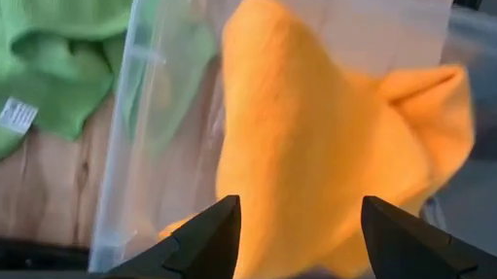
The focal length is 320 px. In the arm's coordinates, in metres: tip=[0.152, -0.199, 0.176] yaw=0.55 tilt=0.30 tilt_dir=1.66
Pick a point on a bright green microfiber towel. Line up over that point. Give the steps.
Bright green microfiber towel: pixel (46, 24)
Spot straight below the gripper: (260, 161)
Gap right in the image: about -0.148 m
Gap up in the image: about 0.100 m
Image right, in the arm's axes = (cos(yaw), sin(yaw)) = (cos(0.55), sin(0.55)) = (0.853, 0.523)
Image up, in the arm's axes = (-sin(yaw), cos(yaw)) = (-0.523, 0.853)
Move = gap right * image right + gap up * image up = -0.148 * (0.853, 0.523) + 0.100 * (-0.523, 0.853) = (-0.179, 0.008) m
Goal = tip + move = (0.152, -0.199) + (-0.179, 0.008) = (-0.027, -0.191) m
Length of the move = sqrt((-0.179)^2 + 0.008^2) = 0.179 m
Lined up already (within 0.02 m)? 0.179 >= 0.02, so no
